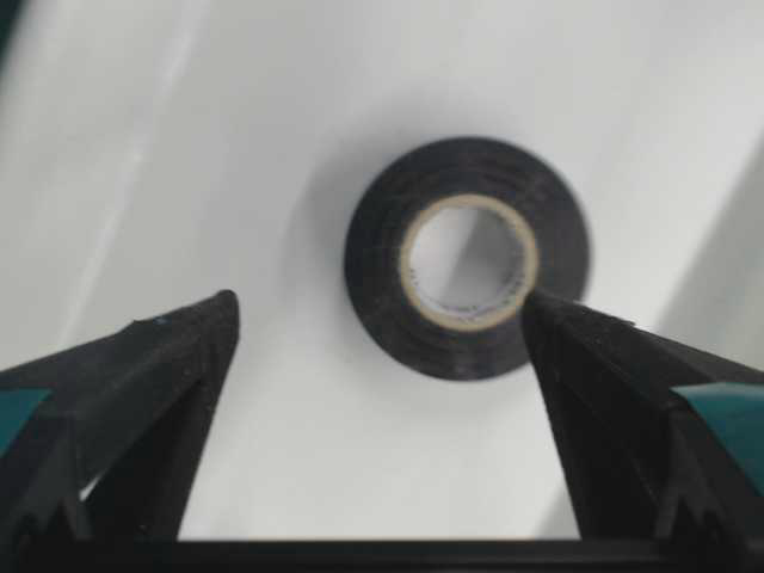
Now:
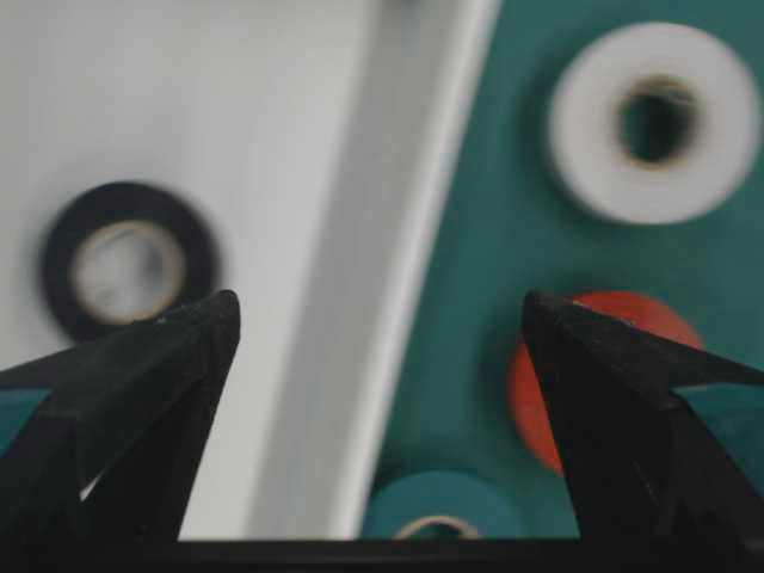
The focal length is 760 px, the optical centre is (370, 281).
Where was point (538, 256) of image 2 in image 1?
out of view
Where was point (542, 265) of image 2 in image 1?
out of view
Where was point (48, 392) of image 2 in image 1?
on the gripper
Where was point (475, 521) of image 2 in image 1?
out of view
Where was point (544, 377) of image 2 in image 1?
on the gripper
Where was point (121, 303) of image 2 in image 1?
[428, 290]
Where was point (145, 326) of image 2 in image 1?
on the gripper
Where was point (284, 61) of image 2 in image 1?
[714, 19]
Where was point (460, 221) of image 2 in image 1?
out of view
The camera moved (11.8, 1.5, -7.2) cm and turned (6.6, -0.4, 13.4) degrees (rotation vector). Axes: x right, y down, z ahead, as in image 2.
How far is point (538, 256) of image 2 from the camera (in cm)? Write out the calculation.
Match in image 1: out of view, so can't triangulate
Estimated depth ≈ 30.3 cm
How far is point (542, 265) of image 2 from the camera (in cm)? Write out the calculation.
Match in image 1: out of view, so can't triangulate
Estimated depth ≈ 30.3 cm
